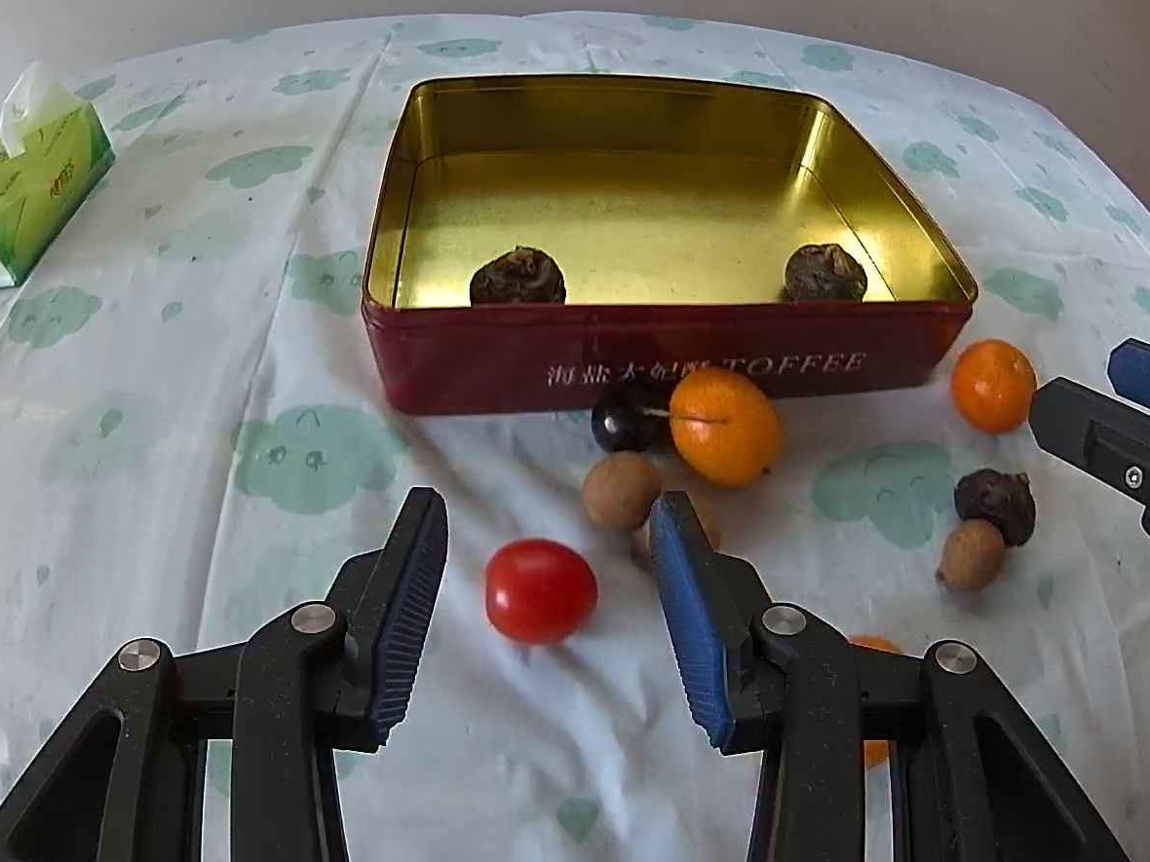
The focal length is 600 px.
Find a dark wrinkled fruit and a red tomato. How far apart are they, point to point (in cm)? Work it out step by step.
Dark wrinkled fruit: at (522, 276), depth ≈ 22.7 cm
Red tomato: at (539, 583), depth ≈ 14.8 cm
Difference across the image ≈ 8.9 cm
Depth difference = 22.7 - 14.8 = 7.9 cm
Distance = sqrt(difference across the image^2 + depth difference^2) = sqrt(8.9^2 + 7.9^2) = 11.9 cm
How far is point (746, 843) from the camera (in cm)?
11.7
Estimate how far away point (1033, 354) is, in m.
0.242
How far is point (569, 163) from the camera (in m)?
0.323
